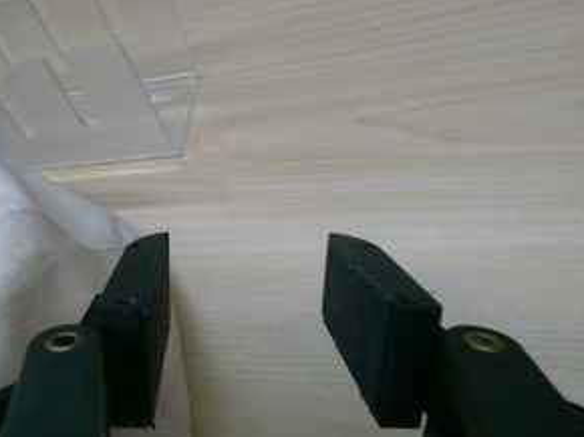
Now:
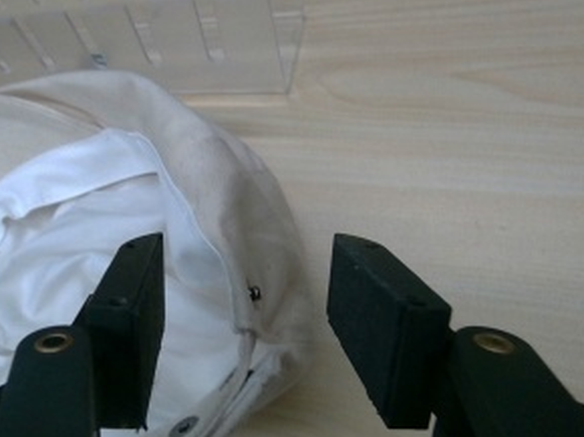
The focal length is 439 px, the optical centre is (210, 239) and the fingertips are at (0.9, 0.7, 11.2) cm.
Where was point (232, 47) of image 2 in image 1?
[108, 114]
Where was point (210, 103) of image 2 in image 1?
[98, 174]
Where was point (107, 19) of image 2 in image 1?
out of view
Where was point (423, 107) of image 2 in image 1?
[327, 158]
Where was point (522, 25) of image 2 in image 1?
[421, 64]
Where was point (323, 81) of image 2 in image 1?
[218, 140]
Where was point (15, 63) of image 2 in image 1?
out of view
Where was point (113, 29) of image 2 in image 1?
out of view
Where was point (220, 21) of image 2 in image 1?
[86, 92]
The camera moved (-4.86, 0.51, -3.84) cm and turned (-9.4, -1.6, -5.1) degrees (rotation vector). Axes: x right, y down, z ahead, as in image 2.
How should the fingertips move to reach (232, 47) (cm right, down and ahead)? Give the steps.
In image 1: (108, 114)
Lens distortion: small
With the camera's turn undone = (108, 114) rotated by (9.4, 1.6, 5.1) degrees = (130, 24)
Shift in x = 130 - 232 = -102 px
Pixels from centre = 130 - 210 = -80 px
Depth = (focal length * move right - pixels from centre * move ahead) / shift = (439 * (-4.86) - (-80) * (-3.84)) / (-102) = (-2133.54 - 307.2) / (-102) = -2440.74 / (-102) = 23.9 cm
Right of the camera = (x - centre x) * depth / focal length = (232 - 210) * 23.9 / 439 = 1.2 cm
Down from the camera = (y - centre y) * depth / focal length = (47 - 239) * 23.9 / 439 = -10.5 cm
From the fingertips = (right, down, depth) - fingertips = (1.2, -10.5, 23.9) - (0.9, 0.7, 11.2) = (0.3, -11.2, 12.7) cm
Between the fingers? no
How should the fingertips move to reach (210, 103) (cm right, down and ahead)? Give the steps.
In image 1: (98, 174)
Lens distortion: small
With the camera's turn undone = (98, 174) rotated by (9.4, 1.6, 5.1) degrees = (116, 89)
Shift in x = 116 - 210 = -94 px
Pixels from centre = 116 - 210 = -94 px
Depth = (focal length * move right - pixels from centre * move ahead) / shift = (439 * (-4.86) - (-94) * (-3.84)) / (-94) = (-2133.54 - 360.96) / (-94) = -2494.5 / (-94) = 26.5 cm
Right of the camera = (x - centre x) * depth / focal length = (210 - 210) * 26.5 / 439 = 0.0 cm
Down from the camera = (y - centre y) * depth / focal length = (103 - 239) * 26.5 / 439 = -8.2 cm
From the fingertips = (right, down, depth) - fingertips = (0.0, -8.2, 26.5) - (0.9, 0.7, 11.2) = (-0.9, -8.9, 15.3) cm
Between the fingers? no
